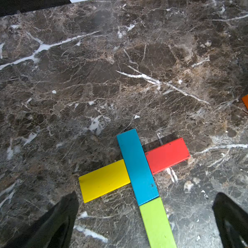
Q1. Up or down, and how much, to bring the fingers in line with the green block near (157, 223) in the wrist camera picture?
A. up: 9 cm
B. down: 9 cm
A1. B. down: 9 cm

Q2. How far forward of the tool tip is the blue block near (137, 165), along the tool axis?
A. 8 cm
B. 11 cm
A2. A. 8 cm

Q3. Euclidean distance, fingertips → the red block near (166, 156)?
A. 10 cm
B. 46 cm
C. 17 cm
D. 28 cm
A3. A. 10 cm

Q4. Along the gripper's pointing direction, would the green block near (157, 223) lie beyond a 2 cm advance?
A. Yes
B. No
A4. A. Yes

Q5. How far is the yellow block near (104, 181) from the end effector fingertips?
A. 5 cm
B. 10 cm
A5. B. 10 cm

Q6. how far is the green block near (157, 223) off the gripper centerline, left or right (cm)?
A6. Right: 2 cm

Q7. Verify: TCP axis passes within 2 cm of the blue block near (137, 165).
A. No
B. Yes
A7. A. No

